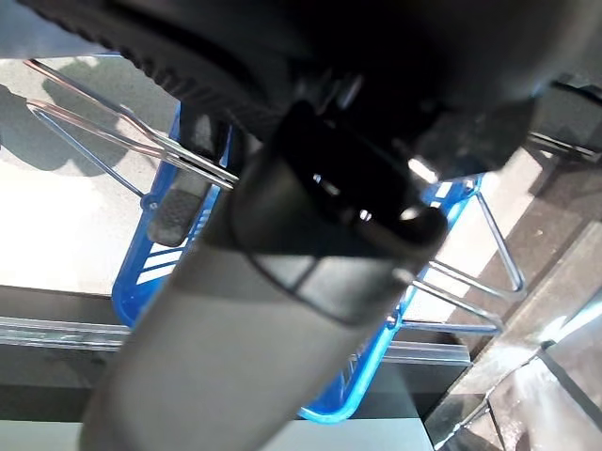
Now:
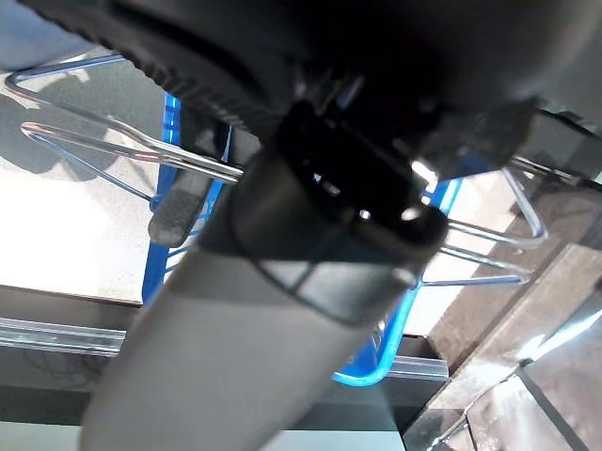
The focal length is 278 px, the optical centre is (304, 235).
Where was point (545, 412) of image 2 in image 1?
[569, 392]
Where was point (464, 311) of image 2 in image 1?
[483, 295]
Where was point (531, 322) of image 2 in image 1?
[553, 304]
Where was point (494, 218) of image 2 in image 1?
[512, 200]
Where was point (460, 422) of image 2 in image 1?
[481, 407]
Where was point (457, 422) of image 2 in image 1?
[478, 407]
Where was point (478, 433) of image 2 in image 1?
[501, 417]
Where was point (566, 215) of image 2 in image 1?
[587, 193]
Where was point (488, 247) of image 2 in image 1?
[507, 230]
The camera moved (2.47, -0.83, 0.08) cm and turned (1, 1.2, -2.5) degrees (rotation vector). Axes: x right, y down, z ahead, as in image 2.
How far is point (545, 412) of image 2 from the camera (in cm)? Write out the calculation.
In image 1: (569, 392)
Lens distortion: too large to triangulate
Estimated depth ≈ 63.6 cm
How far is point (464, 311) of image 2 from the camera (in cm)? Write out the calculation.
In image 1: (483, 295)
Lens distortion: small
Without the rotation = (483, 295) rotated by (-1, -1.2, 2.5) degrees = (473, 307)
Disparity in x = 473 − 464 = 9 px, too small to triangulate
Estimated depth ≈ 71.3 cm
